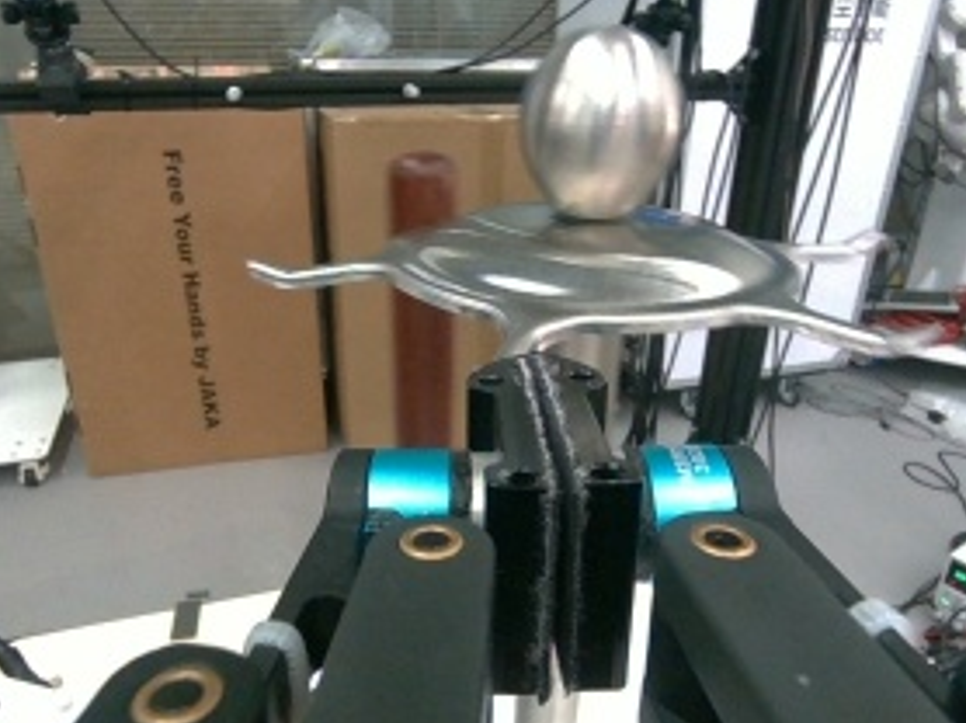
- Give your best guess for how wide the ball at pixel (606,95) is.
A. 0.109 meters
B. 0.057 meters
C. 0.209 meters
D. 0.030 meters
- D.
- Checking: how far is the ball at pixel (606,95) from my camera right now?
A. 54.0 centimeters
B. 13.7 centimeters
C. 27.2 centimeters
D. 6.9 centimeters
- B.
